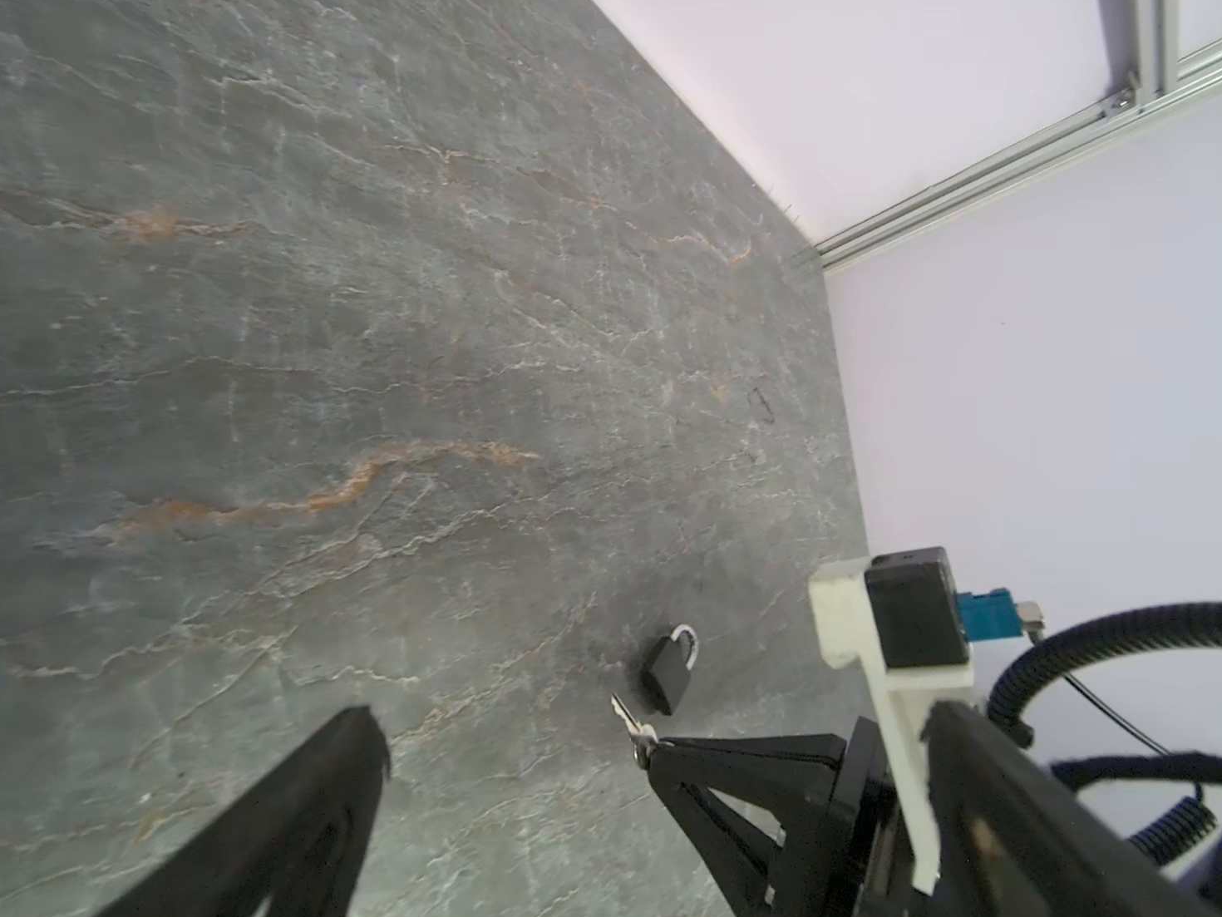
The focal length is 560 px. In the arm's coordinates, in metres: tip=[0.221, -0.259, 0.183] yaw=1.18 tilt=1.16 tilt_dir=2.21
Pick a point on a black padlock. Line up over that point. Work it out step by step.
Black padlock: pixel (667, 672)
Where the gripper would land: (259, 727)
Offset right in the picture ≈ 0.209 m
Offset up in the picture ≈ 0.021 m
Picture right, in the arm's axes = (cos(yaw), sin(yaw)) = (cos(1.18), sin(1.18)) = (0.381, 0.925)
Picture up, in the arm's axes = (-sin(yaw), cos(yaw)) = (-0.925, 0.381)
Move = offset right × picture right + offset up × picture up = 0.209 × (0.381, 0.925) + 0.021 × (-0.925, 0.381) = (0.060, 0.201) m
New position = tip + move = (0.221, -0.259) + (0.060, 0.201) = (0.281, -0.058) m
Length of the move = √(0.060² + 0.201²) = 0.210 m
Lined up to begin with (within 0.02 m)? 0.210 ≥ 0.02, so no
